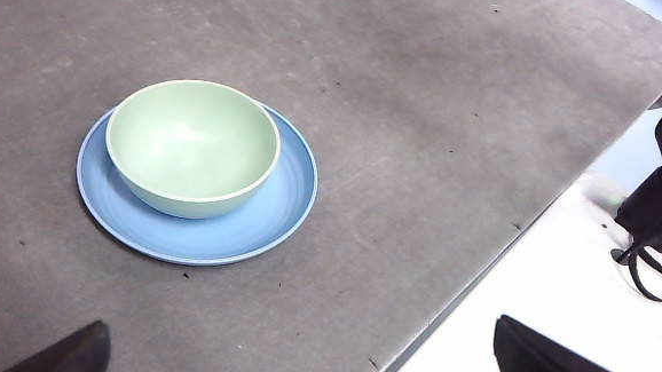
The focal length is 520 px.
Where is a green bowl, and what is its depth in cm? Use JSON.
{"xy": [192, 144], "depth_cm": 48.5}
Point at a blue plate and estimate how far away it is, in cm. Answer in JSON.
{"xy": [241, 235], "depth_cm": 43.3}
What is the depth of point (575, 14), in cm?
81.7
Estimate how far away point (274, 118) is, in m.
0.518
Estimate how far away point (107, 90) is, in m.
0.514
